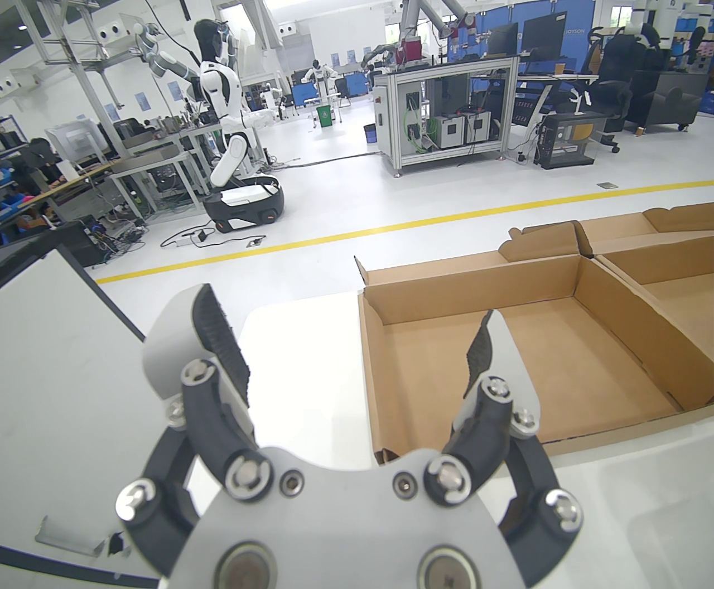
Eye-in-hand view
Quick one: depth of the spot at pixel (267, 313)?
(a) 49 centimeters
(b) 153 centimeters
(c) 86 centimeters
(a)
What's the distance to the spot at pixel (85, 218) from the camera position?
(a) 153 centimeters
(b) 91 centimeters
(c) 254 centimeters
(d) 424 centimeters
(c)
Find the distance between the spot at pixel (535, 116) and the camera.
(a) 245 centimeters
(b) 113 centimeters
(a)
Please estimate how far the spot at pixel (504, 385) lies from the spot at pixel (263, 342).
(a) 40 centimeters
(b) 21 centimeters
(a)
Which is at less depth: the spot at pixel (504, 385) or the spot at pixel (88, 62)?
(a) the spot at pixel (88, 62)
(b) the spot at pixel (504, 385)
(b)
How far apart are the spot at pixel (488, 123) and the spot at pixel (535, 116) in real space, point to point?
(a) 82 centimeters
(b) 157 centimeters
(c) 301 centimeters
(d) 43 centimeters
(d)
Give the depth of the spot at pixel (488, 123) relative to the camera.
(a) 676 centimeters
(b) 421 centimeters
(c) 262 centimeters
(c)
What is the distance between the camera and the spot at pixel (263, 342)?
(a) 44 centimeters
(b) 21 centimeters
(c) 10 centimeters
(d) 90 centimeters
(a)
